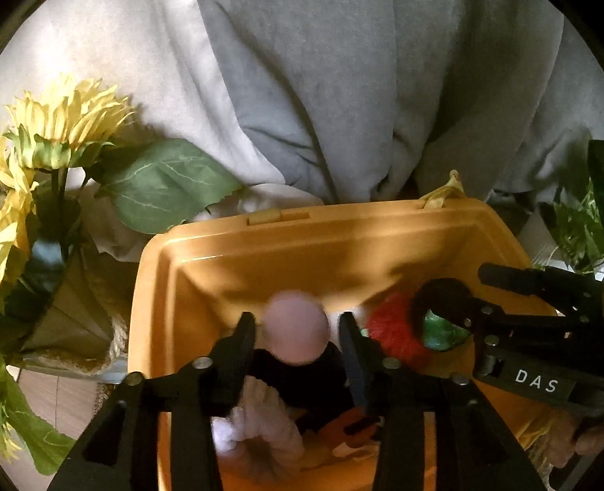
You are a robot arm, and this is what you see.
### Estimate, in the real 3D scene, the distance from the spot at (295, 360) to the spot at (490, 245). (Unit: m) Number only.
0.20

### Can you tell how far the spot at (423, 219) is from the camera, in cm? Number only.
17

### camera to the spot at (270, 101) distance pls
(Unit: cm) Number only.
21

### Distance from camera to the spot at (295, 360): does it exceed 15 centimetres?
no

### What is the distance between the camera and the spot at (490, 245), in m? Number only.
0.17

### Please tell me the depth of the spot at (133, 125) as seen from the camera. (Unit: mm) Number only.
125

